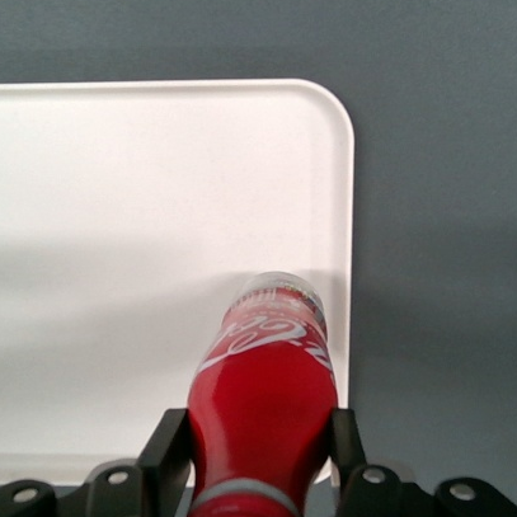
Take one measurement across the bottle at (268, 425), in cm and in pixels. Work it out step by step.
True size ≈ 4.0 cm
Opposite edges: (190, 417), (326, 431)
Size in the image = √((326 − 190)² + (431 − 417)²) = 137 px
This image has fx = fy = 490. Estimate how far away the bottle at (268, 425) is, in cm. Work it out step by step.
Distance = focal length × true size / size in the image = 490 × 4.0 / 137 = 14.3 cm
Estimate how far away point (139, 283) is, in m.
0.314
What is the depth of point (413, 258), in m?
0.309
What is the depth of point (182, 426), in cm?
14.1
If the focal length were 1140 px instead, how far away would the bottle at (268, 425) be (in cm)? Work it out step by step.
Distance = focal length × true size / size in the image = 1140 × 4.0 / 137 = 33.3 cm
